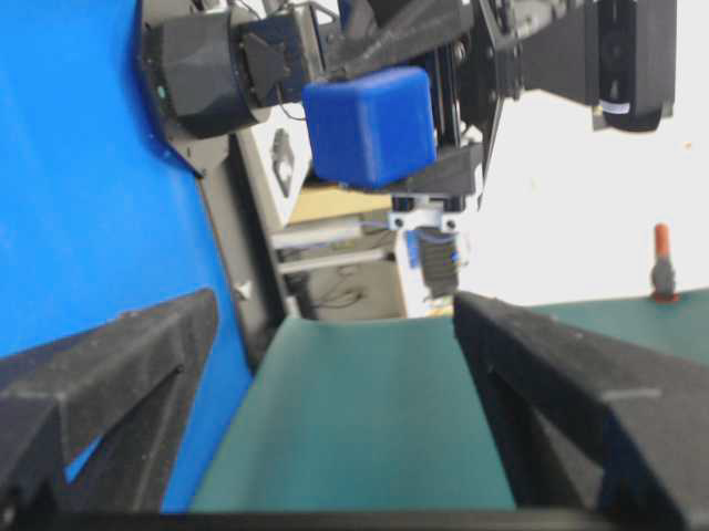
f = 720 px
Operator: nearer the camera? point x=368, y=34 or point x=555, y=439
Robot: point x=555, y=439
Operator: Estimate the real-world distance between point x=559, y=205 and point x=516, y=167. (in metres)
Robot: 0.271
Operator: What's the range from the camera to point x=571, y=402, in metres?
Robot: 0.107
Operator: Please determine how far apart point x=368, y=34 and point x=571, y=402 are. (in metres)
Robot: 0.234
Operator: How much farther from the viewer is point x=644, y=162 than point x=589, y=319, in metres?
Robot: 2.393
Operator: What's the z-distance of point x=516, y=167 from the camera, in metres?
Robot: 3.400
